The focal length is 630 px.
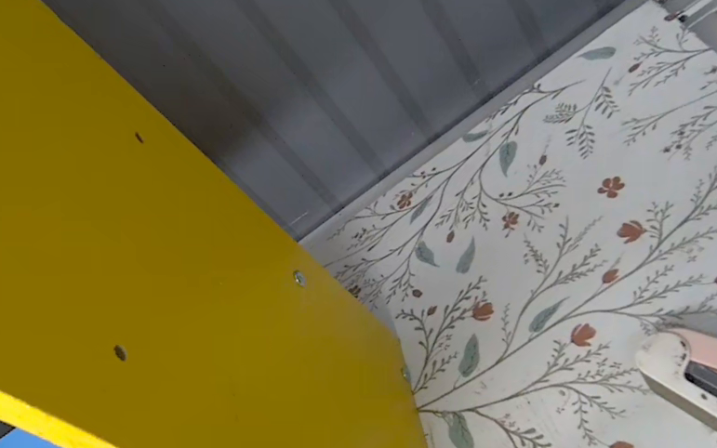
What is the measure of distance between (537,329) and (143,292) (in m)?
0.29

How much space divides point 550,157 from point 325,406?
0.29m

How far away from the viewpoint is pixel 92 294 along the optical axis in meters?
0.22

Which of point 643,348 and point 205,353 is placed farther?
point 643,348

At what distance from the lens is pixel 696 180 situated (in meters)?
0.44

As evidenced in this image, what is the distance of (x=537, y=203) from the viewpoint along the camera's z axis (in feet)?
1.66

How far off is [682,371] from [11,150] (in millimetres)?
341

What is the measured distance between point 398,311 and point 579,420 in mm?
172

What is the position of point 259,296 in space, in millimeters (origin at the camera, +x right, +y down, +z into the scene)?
(-55, 37, 334)

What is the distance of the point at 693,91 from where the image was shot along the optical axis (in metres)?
0.48

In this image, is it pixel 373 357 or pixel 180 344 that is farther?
pixel 373 357

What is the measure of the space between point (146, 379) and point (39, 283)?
0.05 meters

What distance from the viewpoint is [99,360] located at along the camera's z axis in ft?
0.66

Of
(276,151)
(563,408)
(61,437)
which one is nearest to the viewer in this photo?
(61,437)

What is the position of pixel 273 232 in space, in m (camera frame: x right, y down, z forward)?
(-0.056, 0.007, 0.399)

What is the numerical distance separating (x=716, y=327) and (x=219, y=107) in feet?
1.35

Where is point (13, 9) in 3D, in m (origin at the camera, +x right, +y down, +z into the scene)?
(-0.152, -0.087, 0.269)

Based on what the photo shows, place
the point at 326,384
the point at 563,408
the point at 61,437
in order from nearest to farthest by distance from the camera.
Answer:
the point at 61,437 → the point at 326,384 → the point at 563,408

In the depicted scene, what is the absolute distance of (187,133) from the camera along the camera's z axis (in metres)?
0.58

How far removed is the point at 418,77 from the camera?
1.980 ft

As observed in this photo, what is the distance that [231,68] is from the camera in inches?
21.88

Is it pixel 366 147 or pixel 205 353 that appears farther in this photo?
pixel 366 147

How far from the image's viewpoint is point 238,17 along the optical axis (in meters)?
0.53
